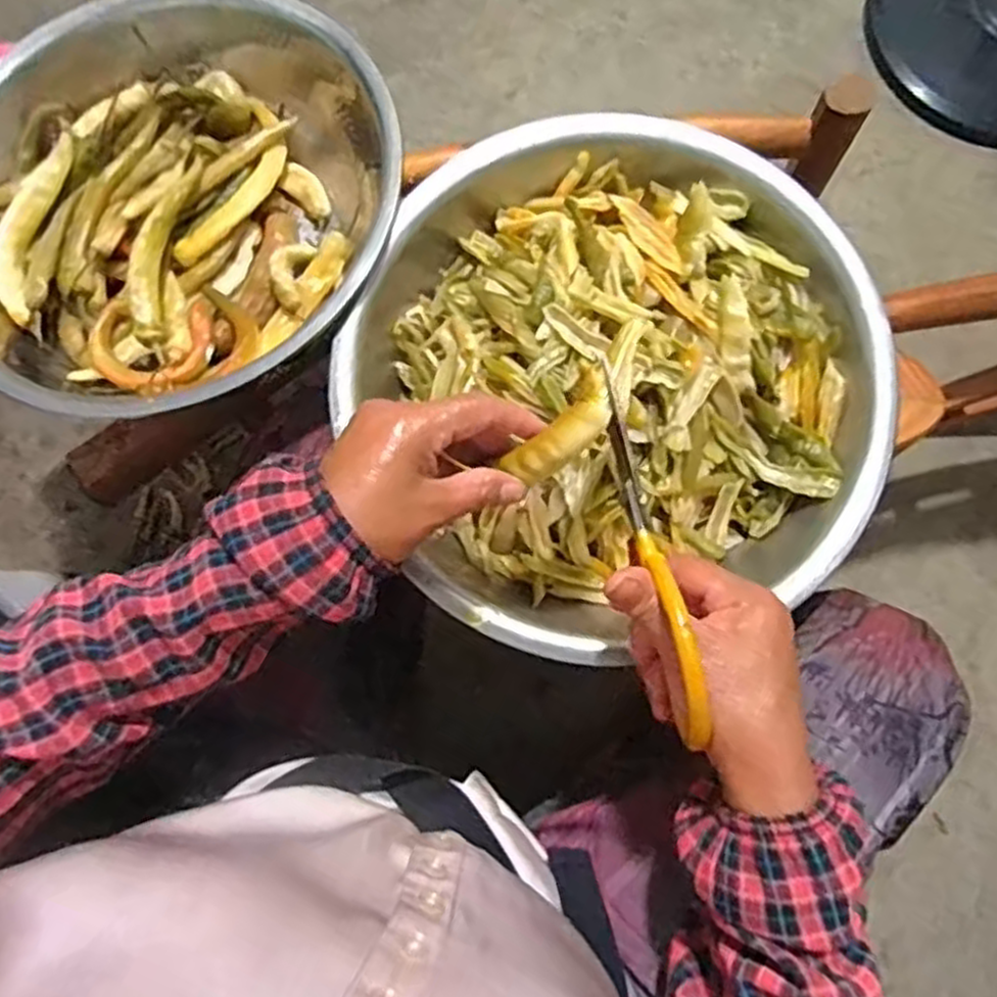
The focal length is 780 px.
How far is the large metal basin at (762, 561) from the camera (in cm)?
52.9
